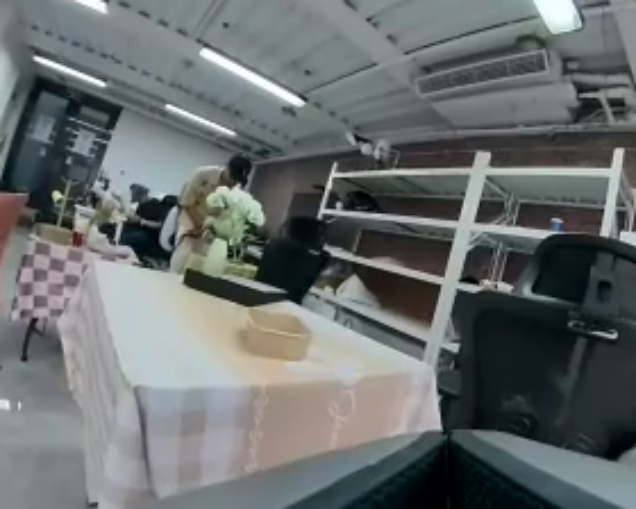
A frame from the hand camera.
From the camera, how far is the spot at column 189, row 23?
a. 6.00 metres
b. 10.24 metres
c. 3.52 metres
c
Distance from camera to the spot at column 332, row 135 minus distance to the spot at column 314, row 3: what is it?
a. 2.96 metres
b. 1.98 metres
a
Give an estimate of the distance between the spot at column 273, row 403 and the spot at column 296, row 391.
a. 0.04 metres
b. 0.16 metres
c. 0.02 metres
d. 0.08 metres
a
